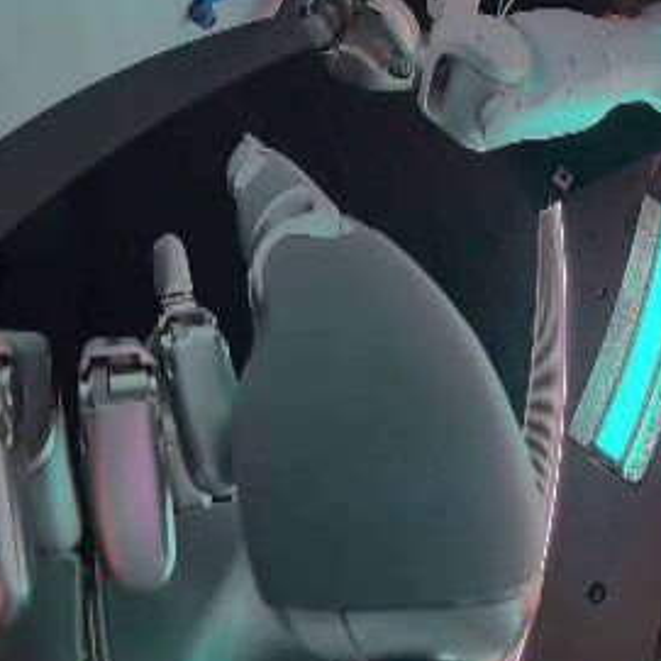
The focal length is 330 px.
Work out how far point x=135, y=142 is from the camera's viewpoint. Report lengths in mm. Seen from the camera, point x=135, y=142 lies at a depth of 322mm.
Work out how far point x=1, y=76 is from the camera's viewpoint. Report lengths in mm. Seen from the camera, point x=1, y=76 lies at a depth of 100mm.
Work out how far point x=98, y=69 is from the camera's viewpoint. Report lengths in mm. Seen from the camera, point x=98, y=69 lies at a depth of 175mm.
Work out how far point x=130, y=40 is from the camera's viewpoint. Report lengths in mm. Seen from the camera, point x=130, y=40 lies at a depth of 181mm.
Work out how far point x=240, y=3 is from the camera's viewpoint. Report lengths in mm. Seen from the camera, point x=240, y=3 lies at a depth of 262mm.
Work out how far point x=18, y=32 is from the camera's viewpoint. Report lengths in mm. Seen from the camera, point x=18, y=32 lies at a depth of 92mm.
